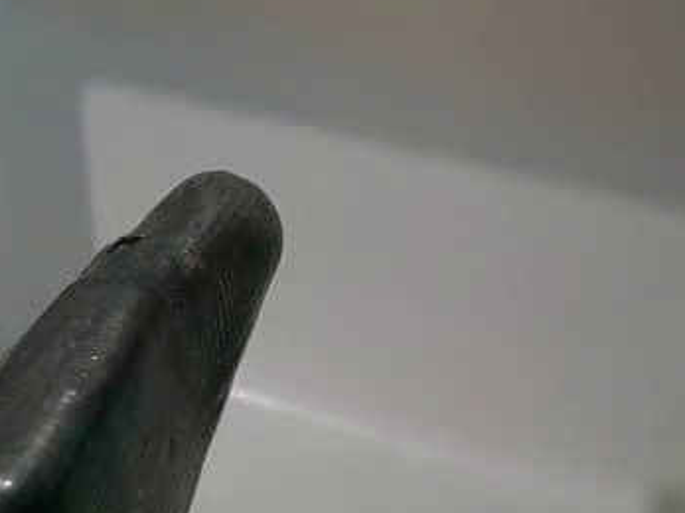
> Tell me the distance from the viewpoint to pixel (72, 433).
About 6.2 centimetres from the camera.
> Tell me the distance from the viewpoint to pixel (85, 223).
About 24.6 centimetres from the camera.
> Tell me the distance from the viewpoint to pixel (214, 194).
About 9.4 centimetres from the camera.
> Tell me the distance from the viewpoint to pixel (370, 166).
About 19.4 centimetres from the camera.
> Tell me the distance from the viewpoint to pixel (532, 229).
About 18.2 centimetres from the camera.
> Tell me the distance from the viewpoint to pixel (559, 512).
About 21.4 centimetres from the camera.
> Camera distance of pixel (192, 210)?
Estimated at 9.0 centimetres.
